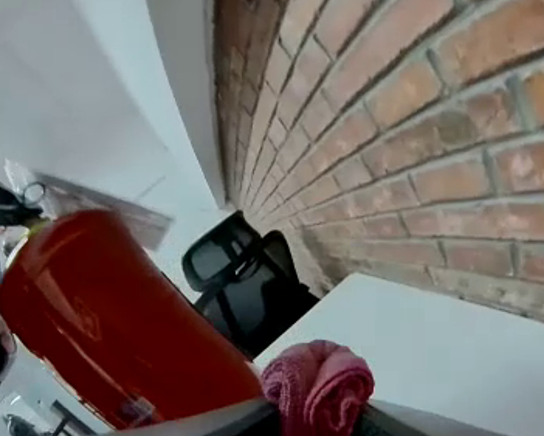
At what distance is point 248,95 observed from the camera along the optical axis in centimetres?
58.7

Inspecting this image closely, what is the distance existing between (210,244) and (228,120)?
42.8cm

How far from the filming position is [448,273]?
310 mm

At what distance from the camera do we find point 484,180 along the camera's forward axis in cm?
19.5

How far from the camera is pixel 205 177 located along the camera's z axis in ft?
4.328

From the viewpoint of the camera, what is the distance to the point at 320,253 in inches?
36.51

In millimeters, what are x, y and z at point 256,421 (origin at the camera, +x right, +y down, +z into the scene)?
(-9, 71, 65)

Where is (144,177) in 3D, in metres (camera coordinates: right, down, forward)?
(-1.424, -0.496, 2.657)

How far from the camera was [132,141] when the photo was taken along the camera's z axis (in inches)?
105.36

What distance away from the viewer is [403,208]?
34.4 cm

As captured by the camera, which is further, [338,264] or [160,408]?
[338,264]

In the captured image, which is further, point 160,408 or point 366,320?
point 366,320

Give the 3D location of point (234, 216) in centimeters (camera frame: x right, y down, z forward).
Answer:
(-13.3, -0.7, 86.7)

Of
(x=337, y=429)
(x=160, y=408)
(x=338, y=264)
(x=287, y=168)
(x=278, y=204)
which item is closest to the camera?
(x=337, y=429)

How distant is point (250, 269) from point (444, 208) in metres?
0.687

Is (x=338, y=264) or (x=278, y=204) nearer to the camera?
(x=338, y=264)

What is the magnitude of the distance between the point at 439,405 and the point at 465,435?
0.252 metres

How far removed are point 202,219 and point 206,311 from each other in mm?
2032

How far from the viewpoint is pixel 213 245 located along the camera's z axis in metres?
0.793

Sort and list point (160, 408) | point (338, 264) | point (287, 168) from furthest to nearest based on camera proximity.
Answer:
point (338, 264), point (287, 168), point (160, 408)

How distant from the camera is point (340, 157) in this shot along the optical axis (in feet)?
1.394

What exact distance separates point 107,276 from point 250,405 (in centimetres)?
13.2

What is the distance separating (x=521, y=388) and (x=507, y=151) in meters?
0.257
